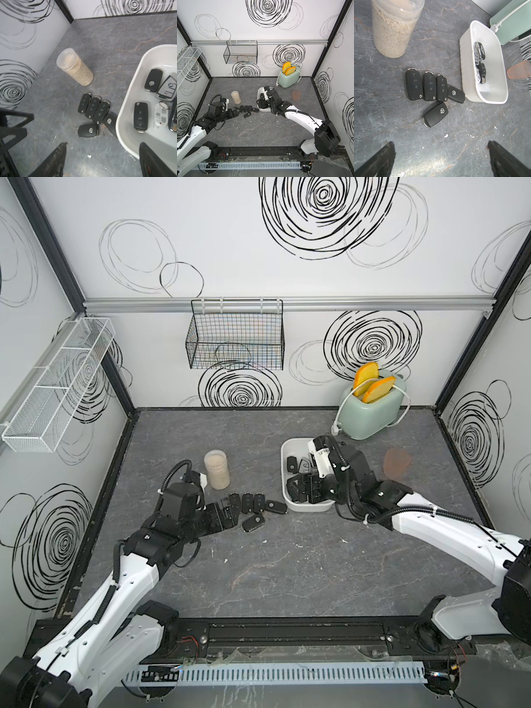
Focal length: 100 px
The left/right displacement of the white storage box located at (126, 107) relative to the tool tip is 5.5 cm right.
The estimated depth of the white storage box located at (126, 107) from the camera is 23.4 cm.
